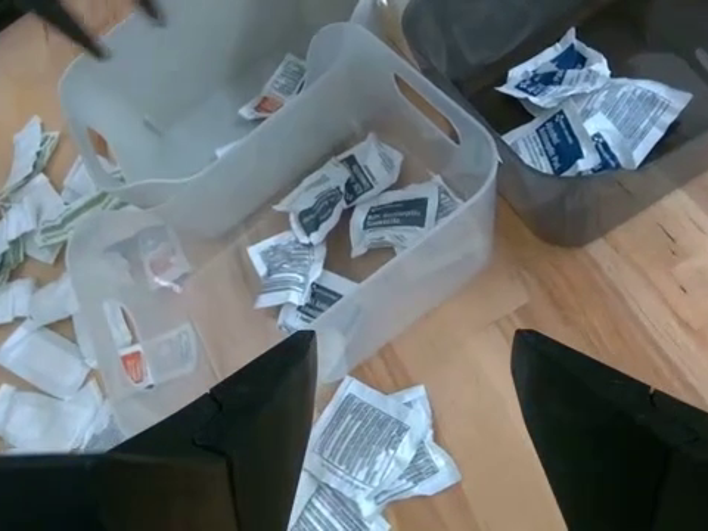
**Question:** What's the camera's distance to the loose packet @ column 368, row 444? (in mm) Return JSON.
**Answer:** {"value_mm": 233}

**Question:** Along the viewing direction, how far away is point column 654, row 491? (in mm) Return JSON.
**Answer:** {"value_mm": 59}

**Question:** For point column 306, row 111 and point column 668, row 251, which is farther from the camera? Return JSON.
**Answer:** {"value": "point column 306, row 111"}

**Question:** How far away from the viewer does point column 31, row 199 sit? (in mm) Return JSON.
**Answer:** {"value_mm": 404}

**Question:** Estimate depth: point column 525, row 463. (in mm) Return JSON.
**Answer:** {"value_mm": 212}

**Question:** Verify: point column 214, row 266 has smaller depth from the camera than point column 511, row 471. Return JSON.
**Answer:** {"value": false}

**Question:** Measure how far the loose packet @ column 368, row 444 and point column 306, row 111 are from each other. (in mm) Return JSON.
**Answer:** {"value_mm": 183}

